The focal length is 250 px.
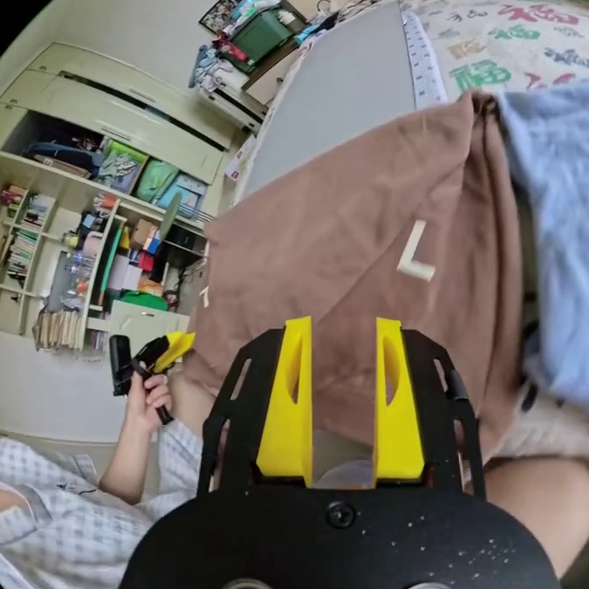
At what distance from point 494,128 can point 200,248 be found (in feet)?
6.775

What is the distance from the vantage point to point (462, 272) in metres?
0.171

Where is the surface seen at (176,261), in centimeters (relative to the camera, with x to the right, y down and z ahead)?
(-107.2, -31.4, 214.5)

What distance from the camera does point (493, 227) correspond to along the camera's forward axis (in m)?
0.153

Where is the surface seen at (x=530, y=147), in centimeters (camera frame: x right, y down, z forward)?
(18.6, -13.6, 12.3)

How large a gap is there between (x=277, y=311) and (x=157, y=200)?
2118mm

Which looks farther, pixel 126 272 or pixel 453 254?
pixel 126 272

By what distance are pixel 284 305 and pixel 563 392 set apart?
0.282m

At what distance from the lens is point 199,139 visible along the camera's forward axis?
79.73 inches

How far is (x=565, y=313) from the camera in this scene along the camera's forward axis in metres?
0.088

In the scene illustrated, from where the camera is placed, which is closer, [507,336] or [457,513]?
[457,513]

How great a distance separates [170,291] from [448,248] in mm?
2539

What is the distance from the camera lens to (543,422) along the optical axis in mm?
101

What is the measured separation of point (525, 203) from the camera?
0.140 metres

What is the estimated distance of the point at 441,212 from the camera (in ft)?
0.633

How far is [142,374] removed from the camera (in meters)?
0.389

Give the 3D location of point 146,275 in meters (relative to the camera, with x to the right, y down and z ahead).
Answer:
(-1.343, -0.201, 2.062)

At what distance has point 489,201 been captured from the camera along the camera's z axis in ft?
0.517

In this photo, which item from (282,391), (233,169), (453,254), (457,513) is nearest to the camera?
(457,513)

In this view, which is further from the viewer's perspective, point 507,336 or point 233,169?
point 233,169

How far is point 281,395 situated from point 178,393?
1.732ft

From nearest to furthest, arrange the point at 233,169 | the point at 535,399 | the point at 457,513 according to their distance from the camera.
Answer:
the point at 457,513 → the point at 535,399 → the point at 233,169

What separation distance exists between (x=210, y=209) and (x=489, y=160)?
2268 millimetres
